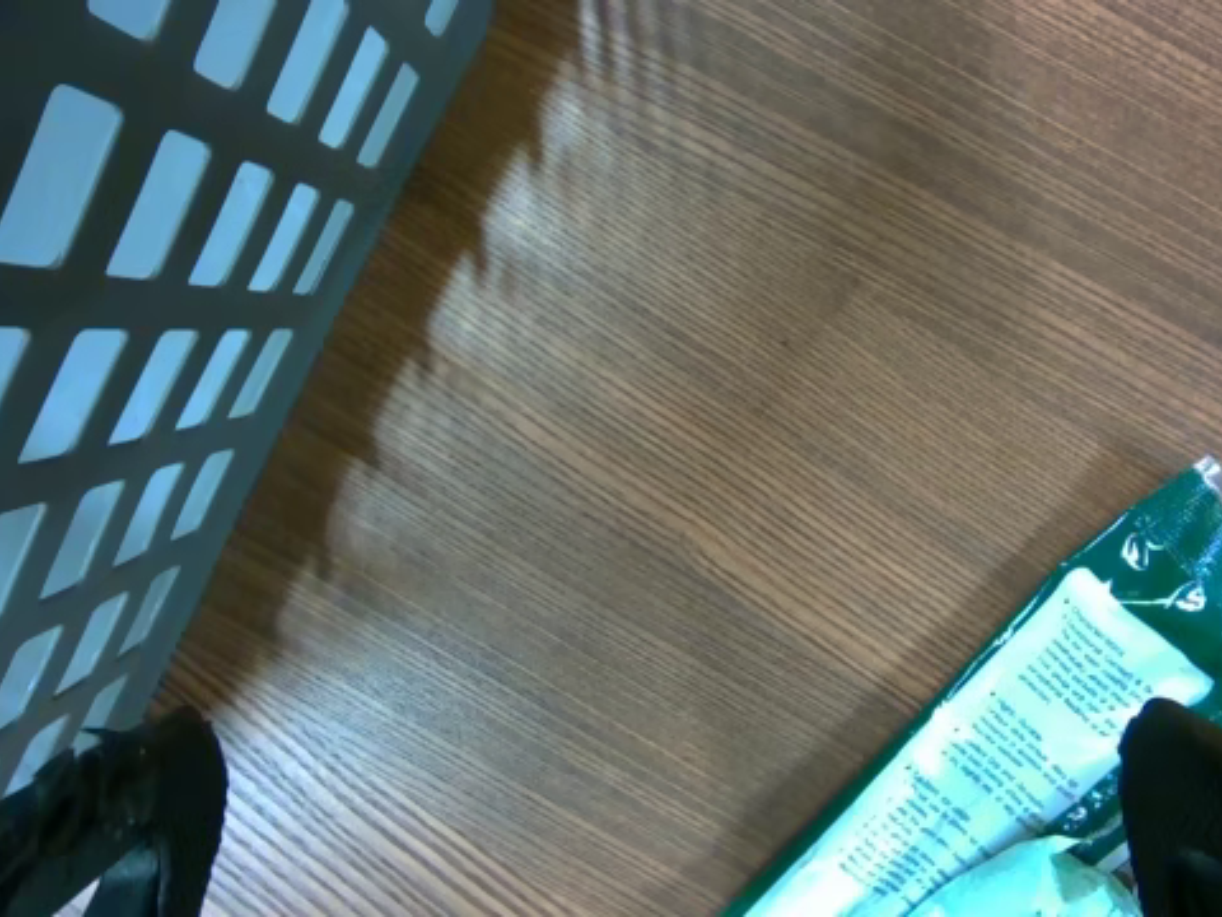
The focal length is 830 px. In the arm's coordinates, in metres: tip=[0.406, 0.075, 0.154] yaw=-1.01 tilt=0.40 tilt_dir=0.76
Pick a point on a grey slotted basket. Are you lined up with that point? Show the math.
Grey slotted basket: at (148, 151)
Spot straight below the gripper: (733, 533)
Error right in the picture ≈ -0.097 m
Error up in the picture ≈ 0.083 m
Picture right, in the arm's axes = (cos(yaw), sin(yaw)) = (cos(-1.01), sin(-1.01)) = (0.532, -0.847)
Picture up, in the arm's axes = (-sin(yaw), cos(yaw)) = (0.847, 0.532)
Move = error right * picture right + error up * picture up = -0.097 * (0.532, -0.847) + 0.083 * (0.847, 0.532) = (0.019, 0.126) m
New position = tip + move = (0.406, 0.075) + (0.019, 0.126) = (0.425, 0.201) m
Distance to move = sqrt(0.019^2 + 0.126^2) = 0.127 m
Lined up (within 0.02 m)? 0.127 >= 0.02, so no
